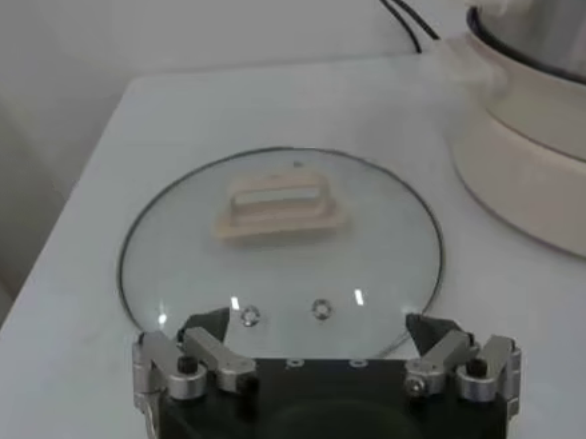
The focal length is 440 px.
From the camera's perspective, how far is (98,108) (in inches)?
26.00

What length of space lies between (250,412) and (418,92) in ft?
1.757

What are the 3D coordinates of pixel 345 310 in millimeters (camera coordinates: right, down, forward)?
(38, 65, 318)

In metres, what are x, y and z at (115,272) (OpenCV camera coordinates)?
(-0.148, 0.045, 0.368)

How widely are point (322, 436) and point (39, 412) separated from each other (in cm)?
24.1

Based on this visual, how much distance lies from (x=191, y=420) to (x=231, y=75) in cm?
58.2

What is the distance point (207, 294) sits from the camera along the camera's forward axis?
33.5 cm

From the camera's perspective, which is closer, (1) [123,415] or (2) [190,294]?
(1) [123,415]

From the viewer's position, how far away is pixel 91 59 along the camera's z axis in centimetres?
61.9

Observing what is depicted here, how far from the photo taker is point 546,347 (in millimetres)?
298

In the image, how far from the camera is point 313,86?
0.607 meters

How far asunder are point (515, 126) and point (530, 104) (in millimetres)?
23

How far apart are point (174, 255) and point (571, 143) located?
314 millimetres

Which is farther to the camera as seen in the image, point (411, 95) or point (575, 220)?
point (411, 95)

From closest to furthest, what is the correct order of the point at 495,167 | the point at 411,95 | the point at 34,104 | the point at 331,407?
the point at 331,407, the point at 495,167, the point at 411,95, the point at 34,104

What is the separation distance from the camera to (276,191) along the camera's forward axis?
355mm

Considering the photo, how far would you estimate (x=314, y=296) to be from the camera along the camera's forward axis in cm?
32.7

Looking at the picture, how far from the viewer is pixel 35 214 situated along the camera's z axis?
74.3cm

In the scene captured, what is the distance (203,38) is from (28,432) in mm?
527

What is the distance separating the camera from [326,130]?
0.522 metres

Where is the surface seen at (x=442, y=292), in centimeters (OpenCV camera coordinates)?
(11.5, 5.6, 33.7)

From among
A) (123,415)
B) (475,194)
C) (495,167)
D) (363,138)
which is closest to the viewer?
(123,415)

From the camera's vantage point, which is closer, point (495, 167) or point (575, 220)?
point (575, 220)
